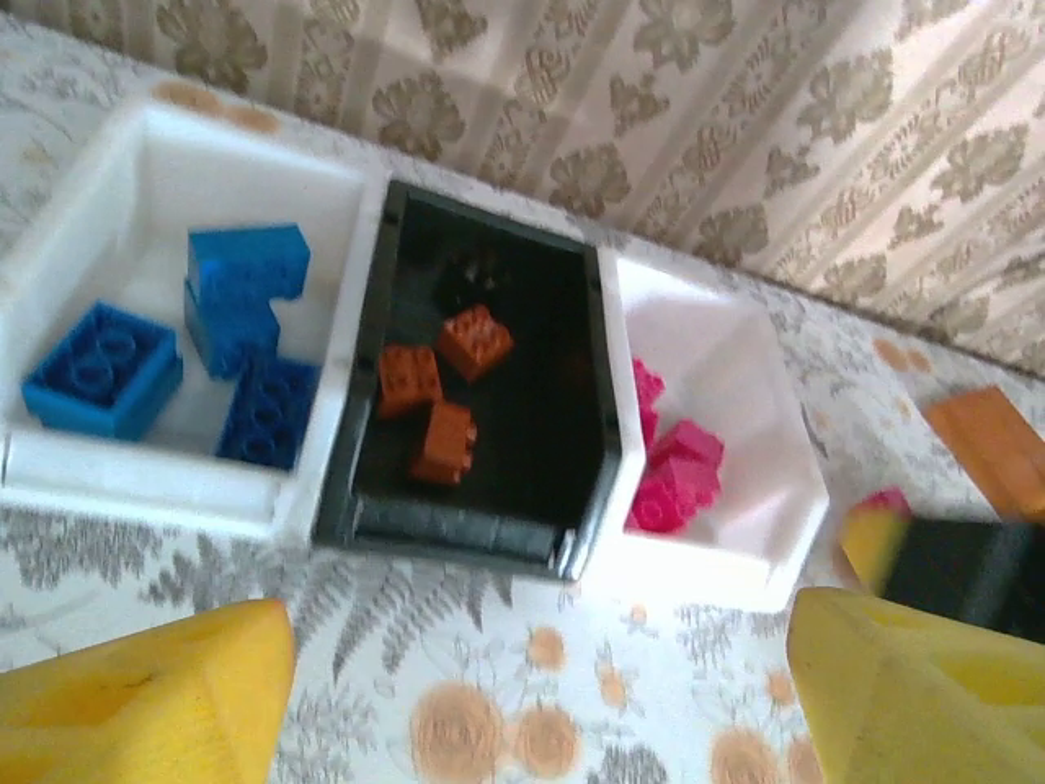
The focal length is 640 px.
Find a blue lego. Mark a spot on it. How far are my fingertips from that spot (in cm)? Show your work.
Where the fingertips would meet: pixel (540, 625), depth: about 9.4 cm
Blue lego: pixel (110, 376), depth: about 24.2 cm
Forward = object depth - fingertip depth = 24.2 - 9.4 = 14.8 cm
Right of the fingertips: about -16.2 cm
Down from the fingertips: about -4.1 cm
Total distance = sqrt(forward^2 + right^2 + down^2) = sqrt(14.8^2 + (-16.2)^2 + (-4.1)^2) = 22.3 cm
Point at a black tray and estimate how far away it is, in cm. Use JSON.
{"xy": [542, 436], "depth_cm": 34.7}
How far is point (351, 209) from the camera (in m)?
0.33
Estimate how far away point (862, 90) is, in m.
0.45
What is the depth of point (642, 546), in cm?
30.2
